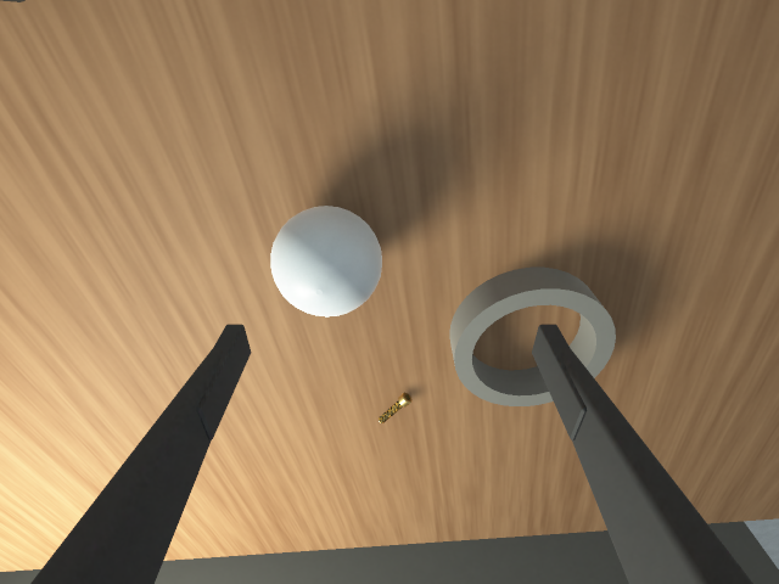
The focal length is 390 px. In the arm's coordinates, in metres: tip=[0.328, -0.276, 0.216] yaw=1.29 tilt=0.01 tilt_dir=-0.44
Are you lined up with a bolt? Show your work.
Bolt: at (396, 406)
Spot straight below the gripper: (391, 195)
Gap right in the picture ~ 0.003 m
Gap up in the picture ~ -0.165 m
Picture right, in the arm's axes = (cos(yaw), sin(yaw)) = (cos(1.29), sin(1.29)) = (0.277, 0.961)
Picture up, in the arm's axes = (-sin(yaw), cos(yaw)) = (-0.961, 0.277)
Move = gap right * picture right + gap up * picture up = 0.003 * (0.277, 0.961) + (-0.165) * (-0.961, 0.277) = (0.159, -0.043) m
Target = tip + move = (0.328, -0.276) + (0.159, -0.043) = (0.487, -0.319) m
Length of the move = sqrt(0.159**2 + (-0.043)**2) = 0.165 m
Lined up (within 0.02 m)? 0.165 >= 0.02, so no
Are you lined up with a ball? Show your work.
Ball: at (326, 260)
Spot straight below the gripper: (391, 195)
Gap right in the picture ~ -0.029 m
Gap up in the picture ~ -0.011 m
Picture right, in the arm's axes = (cos(yaw), sin(yaw)) = (cos(1.29), sin(1.29)) = (0.277, 0.961)
Picture up, in the arm's axes = (-sin(yaw), cos(yaw)) = (-0.961, 0.277)
Move = gap right * picture right + gap up * picture up = -0.029 * (0.277, 0.961) + (-0.011) * (-0.961, 0.277) = (0.003, -0.031) m
Target = tip + move = (0.328, -0.276) + (0.003, -0.031) = (0.331, -0.307) m
Length of the move = sqrt(0.003**2 + (-0.031)**2) = 0.031 m
Lined up (within 0.02 m)? 0.031 >= 0.02, so no
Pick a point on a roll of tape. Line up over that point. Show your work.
Roll of tape: at (510, 298)
Spot straight below the gripper: (391, 195)
Gap right in the picture ~ 0.067 m
Gap up in the picture ~ -0.051 m
Picture right, in the arm's axes = (cos(yaw), sin(yaw)) = (cos(1.29), sin(1.29)) = (0.277, 0.961)
Picture up, in the arm's axes = (-sin(yaw), cos(yaw)) = (-0.961, 0.277)
Move = gap right * picture right + gap up * picture up = 0.067 * (0.277, 0.961) + (-0.051) * (-0.961, 0.277) = (0.068, 0.050) m
Target = tip + move = (0.328, -0.276) + (0.068, 0.050) = (0.396, -0.226) m
Length of the move = sqrt(0.068**2 + 0.050**2) = 0.084 m
Lined up before the move (within 0.02 m)? 0.084 >= 0.02, so no
